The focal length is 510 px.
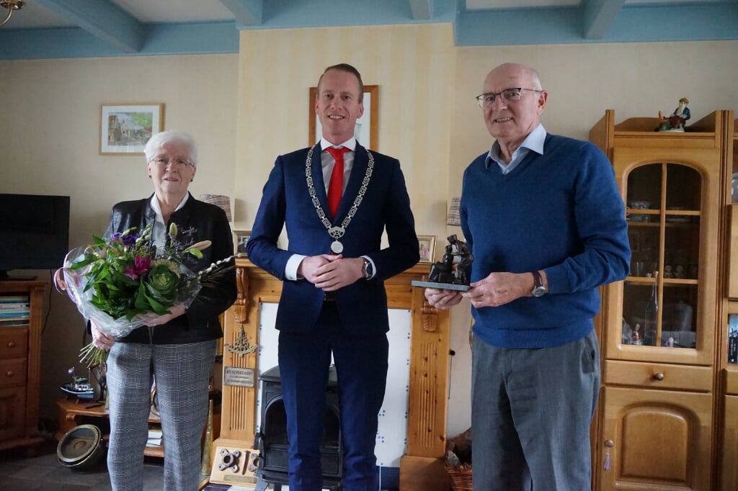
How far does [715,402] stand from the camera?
2699 mm

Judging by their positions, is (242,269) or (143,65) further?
(143,65)

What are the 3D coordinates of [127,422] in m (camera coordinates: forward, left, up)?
(1.57, 0.75, -0.55)

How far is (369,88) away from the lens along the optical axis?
2.98m

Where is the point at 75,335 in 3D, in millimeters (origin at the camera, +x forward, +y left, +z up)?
(3695, 2146, -661)

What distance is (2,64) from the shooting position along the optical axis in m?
3.78

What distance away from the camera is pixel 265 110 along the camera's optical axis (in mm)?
3064

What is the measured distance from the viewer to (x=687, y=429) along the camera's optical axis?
2727mm

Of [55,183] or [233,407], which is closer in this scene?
[233,407]

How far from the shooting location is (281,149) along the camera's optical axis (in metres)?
3.05

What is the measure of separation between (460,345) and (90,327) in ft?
7.37

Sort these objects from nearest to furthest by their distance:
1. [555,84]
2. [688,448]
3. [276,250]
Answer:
[276,250]
[688,448]
[555,84]

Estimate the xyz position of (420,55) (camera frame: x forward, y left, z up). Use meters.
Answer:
(2.94, -0.30, 1.11)

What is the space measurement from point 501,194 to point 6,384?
3236 millimetres

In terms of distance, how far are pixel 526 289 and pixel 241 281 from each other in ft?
6.49

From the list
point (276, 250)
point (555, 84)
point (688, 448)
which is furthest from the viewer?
point (555, 84)

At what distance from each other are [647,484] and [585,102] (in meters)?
2.25

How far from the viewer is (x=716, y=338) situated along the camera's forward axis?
2.70 meters

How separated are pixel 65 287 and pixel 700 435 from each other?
3050 millimetres

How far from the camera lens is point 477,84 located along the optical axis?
3.29 metres

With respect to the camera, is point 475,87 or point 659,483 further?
point 475,87

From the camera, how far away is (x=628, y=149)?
2785 mm

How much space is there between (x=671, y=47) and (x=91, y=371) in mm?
4289
